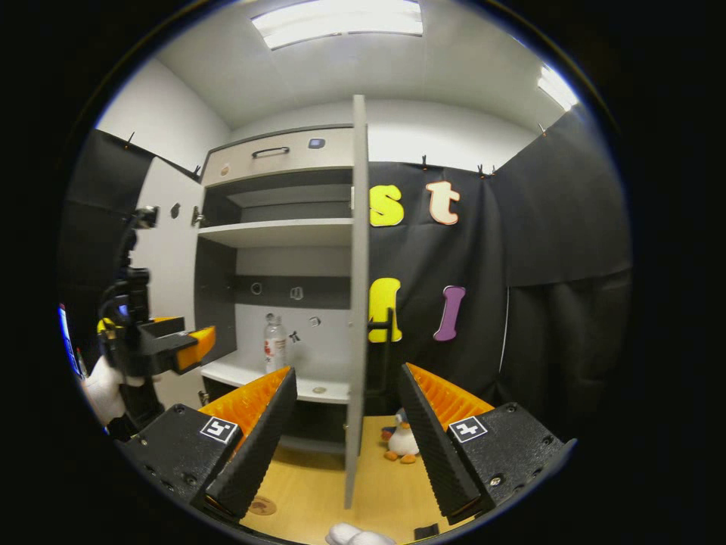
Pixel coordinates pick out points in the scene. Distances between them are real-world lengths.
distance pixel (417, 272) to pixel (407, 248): 128 mm
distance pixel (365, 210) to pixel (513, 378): 1242 mm
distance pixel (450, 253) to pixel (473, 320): 391 mm
